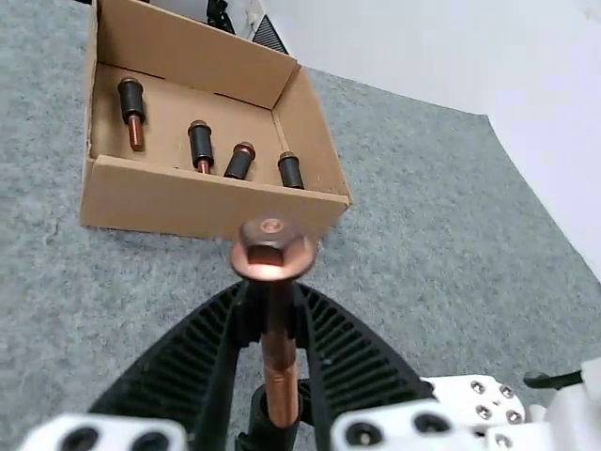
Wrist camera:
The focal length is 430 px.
Prompt: how far away is the surface at (49, 97) from the camera in this shot
No need to be exact.
Response: The camera is 347 millimetres from the surface at (49, 97).

Prompt: Depth check: is the surface at (202, 123) in front of the cardboard box seen at (189, 202) from the camera's point of view?
Response: No.

Prompt: From the camera, how far is the surface at (171, 218)? No need to be exact.
Response: The depth is 293 millimetres.

Prompt: Verify: the surface at (169, 40) has smaller depth from the camera than the surface at (254, 318).
Response: No.

Prompt: Along the viewing direction, how far away is the surface at (287, 330)? No need to be exact.
Response: I'd estimate 120 millimetres.

Prompt: is the surface at (34, 174) closer than 100 millimetres to the camera
Response: No.

Prompt: Say how far the surface at (287, 330) is from the surface at (254, 318). No need to be exact.
Response: About 10 millimetres.

Prompt: Using depth, how far is the cardboard box seen at (189, 202) from the surface at (202, 123)? No need to be exact.
Response: The distance is about 104 millimetres.

